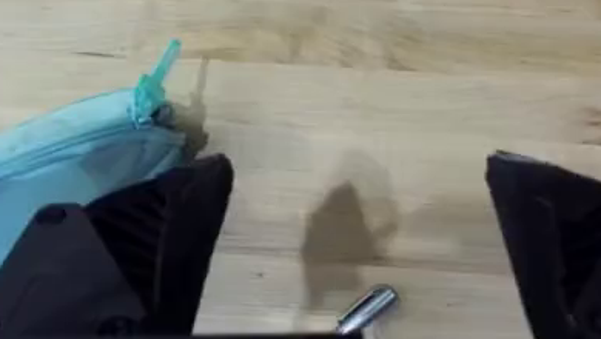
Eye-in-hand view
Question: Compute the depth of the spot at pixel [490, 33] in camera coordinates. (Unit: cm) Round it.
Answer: Roughly 39 centimeters

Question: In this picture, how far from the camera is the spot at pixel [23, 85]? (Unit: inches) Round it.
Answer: Roughly 17 inches

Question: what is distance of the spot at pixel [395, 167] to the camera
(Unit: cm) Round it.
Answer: Roughly 39 centimeters

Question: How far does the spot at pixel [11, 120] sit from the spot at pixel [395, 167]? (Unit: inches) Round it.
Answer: Roughly 11 inches

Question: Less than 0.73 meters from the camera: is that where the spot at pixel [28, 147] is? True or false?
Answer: True

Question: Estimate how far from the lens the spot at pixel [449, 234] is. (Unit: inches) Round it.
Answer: Roughly 15 inches

